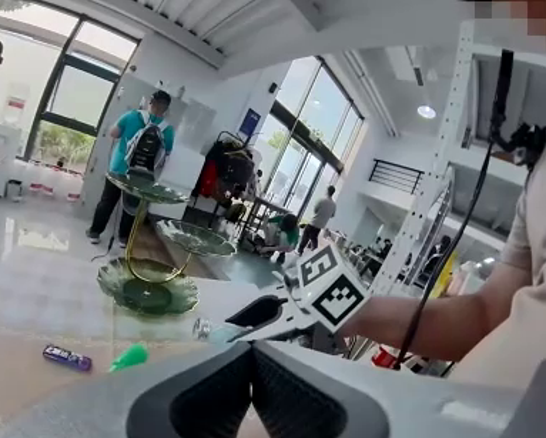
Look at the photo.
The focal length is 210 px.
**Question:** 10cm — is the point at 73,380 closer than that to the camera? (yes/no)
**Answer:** No

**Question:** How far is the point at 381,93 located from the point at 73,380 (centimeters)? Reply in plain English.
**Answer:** The distance separating the point at 381,93 and the point at 73,380 is roughly 685.6cm.

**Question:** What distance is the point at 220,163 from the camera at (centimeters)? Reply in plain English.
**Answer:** Looking through the camera, the point at 220,163 is about 314.8cm away.

